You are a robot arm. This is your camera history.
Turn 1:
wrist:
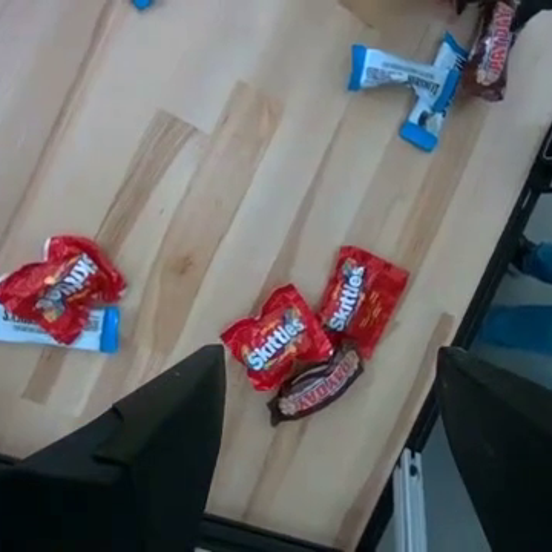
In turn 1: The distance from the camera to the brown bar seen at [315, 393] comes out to 393 mm.
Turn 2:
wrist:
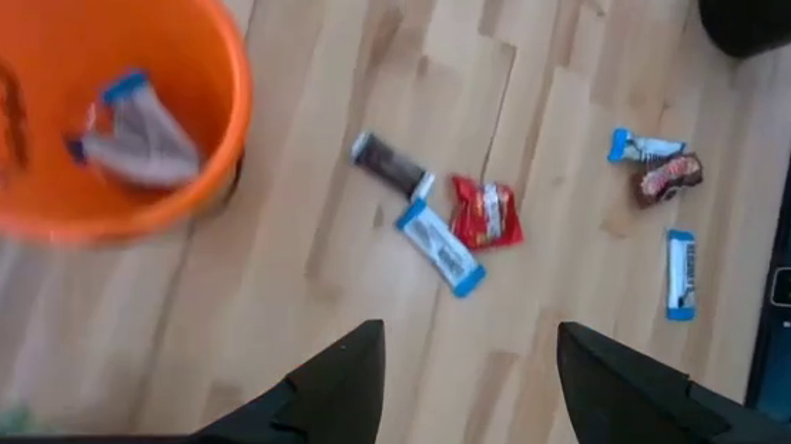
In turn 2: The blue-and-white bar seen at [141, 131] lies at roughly 323 mm from the camera.
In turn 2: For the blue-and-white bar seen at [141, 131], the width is 58 mm.
